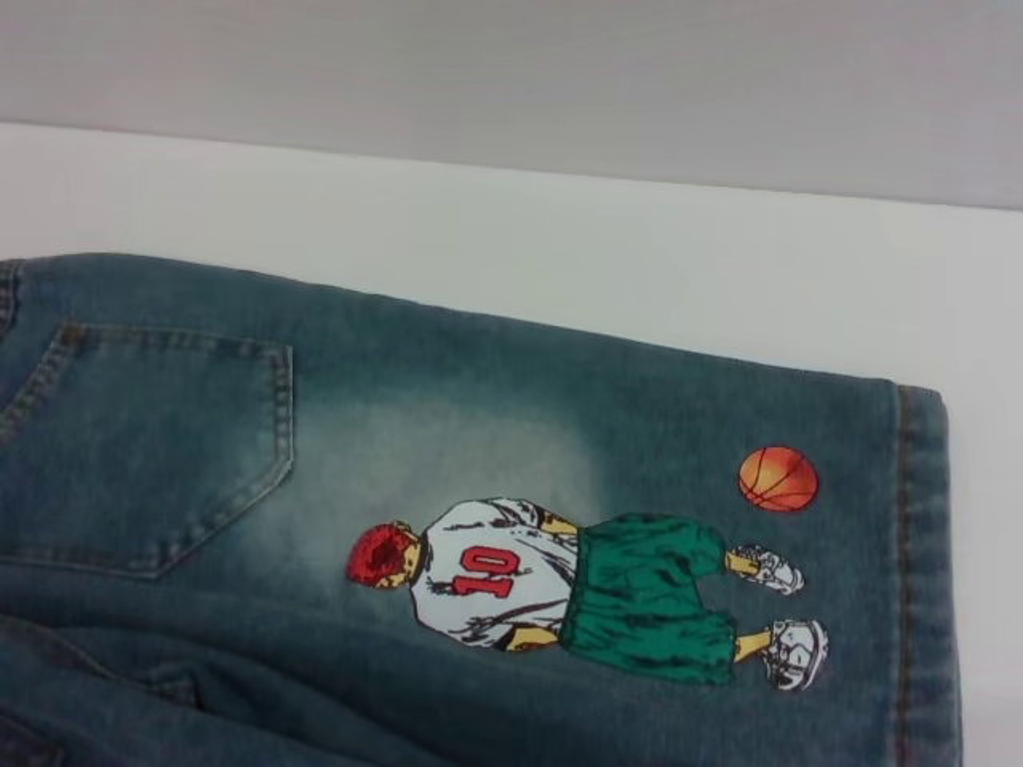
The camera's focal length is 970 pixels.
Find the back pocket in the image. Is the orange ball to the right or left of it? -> right
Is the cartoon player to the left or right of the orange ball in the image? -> left
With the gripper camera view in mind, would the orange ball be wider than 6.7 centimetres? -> No.
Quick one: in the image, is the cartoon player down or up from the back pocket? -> down
